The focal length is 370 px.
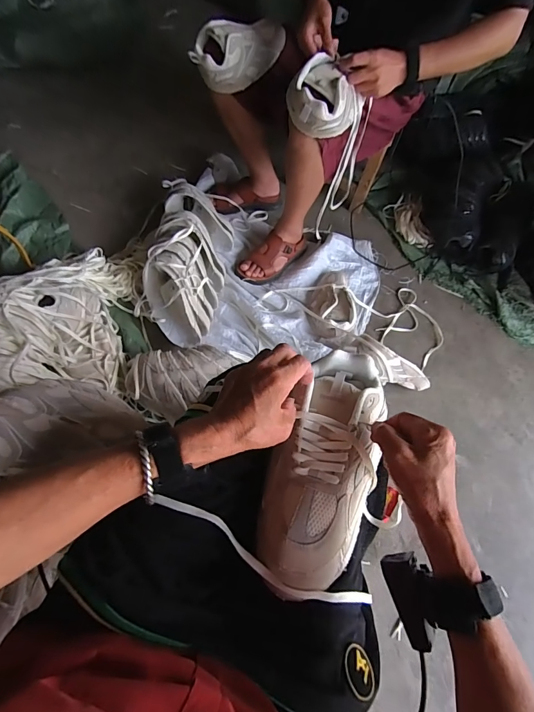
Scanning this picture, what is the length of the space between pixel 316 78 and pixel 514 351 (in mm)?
1072

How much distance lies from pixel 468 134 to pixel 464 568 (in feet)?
5.842

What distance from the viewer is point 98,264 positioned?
113.9 centimetres

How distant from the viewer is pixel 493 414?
114.6 centimetres

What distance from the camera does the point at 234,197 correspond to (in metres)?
1.377

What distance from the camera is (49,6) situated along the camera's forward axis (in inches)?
59.39

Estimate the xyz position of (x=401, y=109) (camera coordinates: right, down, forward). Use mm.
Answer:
(366, -672, 1002)

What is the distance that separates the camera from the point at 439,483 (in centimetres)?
32.9

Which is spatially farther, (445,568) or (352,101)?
(352,101)

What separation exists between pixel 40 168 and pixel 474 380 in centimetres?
192.3

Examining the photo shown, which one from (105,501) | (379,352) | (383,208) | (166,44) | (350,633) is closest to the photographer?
(105,501)

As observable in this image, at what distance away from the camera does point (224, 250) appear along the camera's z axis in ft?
4.237

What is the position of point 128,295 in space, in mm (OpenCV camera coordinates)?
(-446, -196, 1181)

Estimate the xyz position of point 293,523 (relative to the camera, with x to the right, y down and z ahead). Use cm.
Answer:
(2.7, 16.9, 37.0)

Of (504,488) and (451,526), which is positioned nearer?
(451,526)

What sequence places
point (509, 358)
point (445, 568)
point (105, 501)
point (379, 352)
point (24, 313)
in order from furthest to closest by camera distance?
point (509, 358)
point (379, 352)
point (24, 313)
point (445, 568)
point (105, 501)

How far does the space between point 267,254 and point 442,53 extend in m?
0.647

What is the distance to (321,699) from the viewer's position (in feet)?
1.099

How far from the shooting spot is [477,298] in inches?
53.15

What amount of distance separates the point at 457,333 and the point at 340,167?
0.690m

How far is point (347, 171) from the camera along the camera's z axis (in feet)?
3.384

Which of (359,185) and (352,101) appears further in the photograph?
(359,185)

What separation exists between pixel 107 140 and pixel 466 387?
183.7 cm
